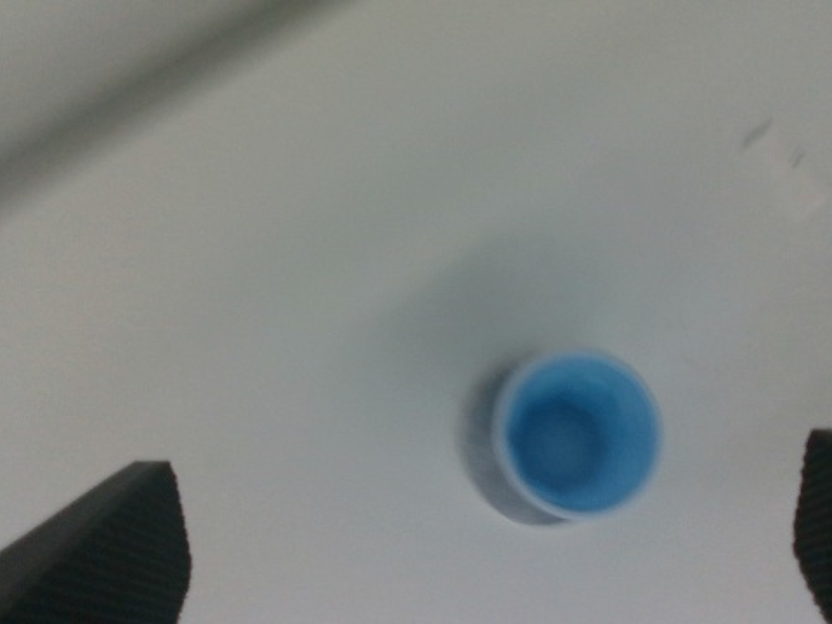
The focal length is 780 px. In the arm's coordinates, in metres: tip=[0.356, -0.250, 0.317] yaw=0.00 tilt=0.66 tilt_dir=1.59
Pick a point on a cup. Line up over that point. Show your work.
Cup: at (574, 432)
Where the gripper would land: (488, 527)
Offset right in the image ≈ 0.046 m
Offset up in the image ≈ 0.045 m
Image right, in the arm's axes = (cos(yaw), sin(yaw)) = (cos(0.00), sin(0.00)) = (1.000, 0.000)
Image up, in the arm's axes = (-sin(yaw), cos(yaw)) = (0.000, 1.000)
Move = offset right × image right + offset up × image up = 0.046 × (1.000, 0.000) + 0.045 × (0.000, 1.000) = (0.046, 0.045) m
Goal = tip + move = (0.356, -0.250) + (0.046, 0.045) = (0.402, -0.205) m
Distance to move = √(0.046² + 0.045²) = 0.064 m
Lined up before the move (within 0.02 m)? 0.064 ≥ 0.02, so no
